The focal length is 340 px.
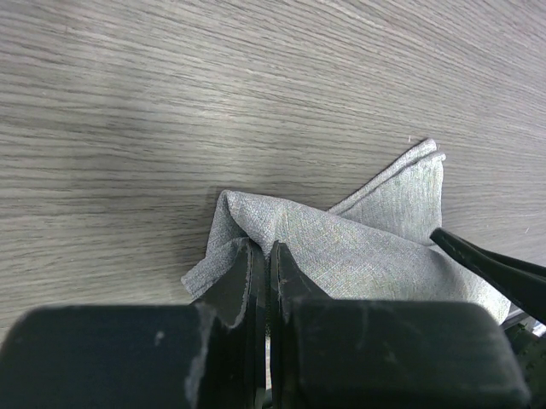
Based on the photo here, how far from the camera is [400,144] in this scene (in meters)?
0.200

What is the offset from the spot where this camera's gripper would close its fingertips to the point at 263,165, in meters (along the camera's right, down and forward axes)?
(-0.001, -0.037, 0.004)

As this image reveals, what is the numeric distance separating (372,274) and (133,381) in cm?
15.7

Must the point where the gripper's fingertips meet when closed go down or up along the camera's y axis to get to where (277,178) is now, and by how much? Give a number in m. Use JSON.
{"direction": "up", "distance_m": 0.031}

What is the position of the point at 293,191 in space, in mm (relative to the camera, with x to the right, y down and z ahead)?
(10, -8, 168)

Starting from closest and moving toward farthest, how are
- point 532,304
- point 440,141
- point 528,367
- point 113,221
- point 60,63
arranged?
point 60,63 < point 113,221 < point 532,304 < point 440,141 < point 528,367

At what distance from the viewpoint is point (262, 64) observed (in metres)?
0.135

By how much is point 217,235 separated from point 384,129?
111mm

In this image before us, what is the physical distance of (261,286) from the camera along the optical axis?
0.091 metres

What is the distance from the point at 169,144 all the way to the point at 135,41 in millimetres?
36

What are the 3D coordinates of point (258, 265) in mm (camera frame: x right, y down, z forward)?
(-5, 19, 108)

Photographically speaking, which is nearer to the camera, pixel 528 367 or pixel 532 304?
pixel 532 304

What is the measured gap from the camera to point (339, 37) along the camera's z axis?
150 mm

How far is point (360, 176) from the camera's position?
19.1 centimetres

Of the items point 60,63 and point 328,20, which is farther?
point 328,20

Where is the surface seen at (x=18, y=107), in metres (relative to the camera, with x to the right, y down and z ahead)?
(-0.076, -0.029, 0.098)

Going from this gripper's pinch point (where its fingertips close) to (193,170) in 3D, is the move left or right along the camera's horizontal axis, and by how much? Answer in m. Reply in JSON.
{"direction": "left", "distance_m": 0.029}

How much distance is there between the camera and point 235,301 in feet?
0.259

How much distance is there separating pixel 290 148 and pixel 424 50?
9.8 cm

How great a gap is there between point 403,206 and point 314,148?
8.7 cm

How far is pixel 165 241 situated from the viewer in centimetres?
14.0

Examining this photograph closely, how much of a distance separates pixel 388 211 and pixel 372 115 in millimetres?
64

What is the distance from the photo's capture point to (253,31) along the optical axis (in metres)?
0.128

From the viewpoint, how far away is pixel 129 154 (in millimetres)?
120

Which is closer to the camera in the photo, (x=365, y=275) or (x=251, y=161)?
(x=251, y=161)

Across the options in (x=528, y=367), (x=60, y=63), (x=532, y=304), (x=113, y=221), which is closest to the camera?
(x=60, y=63)

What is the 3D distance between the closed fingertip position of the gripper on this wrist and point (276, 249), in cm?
2.4
